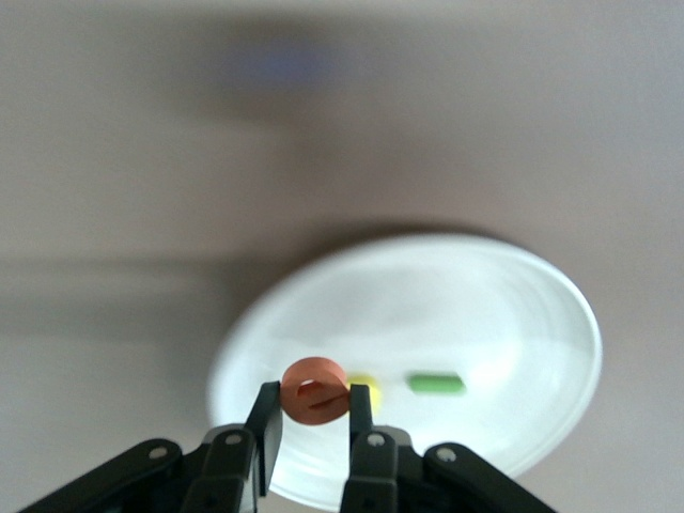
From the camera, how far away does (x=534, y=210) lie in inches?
7.51

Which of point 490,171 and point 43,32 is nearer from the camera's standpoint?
point 43,32

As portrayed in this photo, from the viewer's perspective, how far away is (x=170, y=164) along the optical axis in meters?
0.166

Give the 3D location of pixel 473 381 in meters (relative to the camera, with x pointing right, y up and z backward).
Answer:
(0.074, -0.071, -0.237)

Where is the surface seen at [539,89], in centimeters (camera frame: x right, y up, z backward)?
(7.8, 6.7, -16.4)

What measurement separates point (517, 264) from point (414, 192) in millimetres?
58

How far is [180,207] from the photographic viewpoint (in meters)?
0.175

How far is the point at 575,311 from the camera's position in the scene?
201 millimetres

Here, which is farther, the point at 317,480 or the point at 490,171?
the point at 317,480

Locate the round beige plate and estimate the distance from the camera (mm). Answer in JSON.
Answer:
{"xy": [428, 353], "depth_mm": 223}

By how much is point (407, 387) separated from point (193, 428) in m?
0.128

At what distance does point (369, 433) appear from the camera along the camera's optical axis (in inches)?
4.73

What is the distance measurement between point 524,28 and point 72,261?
0.689 feet

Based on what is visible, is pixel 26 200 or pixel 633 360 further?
pixel 633 360

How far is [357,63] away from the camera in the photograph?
153 mm

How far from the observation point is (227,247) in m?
0.186

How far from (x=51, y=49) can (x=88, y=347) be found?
13.8cm

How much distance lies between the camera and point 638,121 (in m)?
0.174
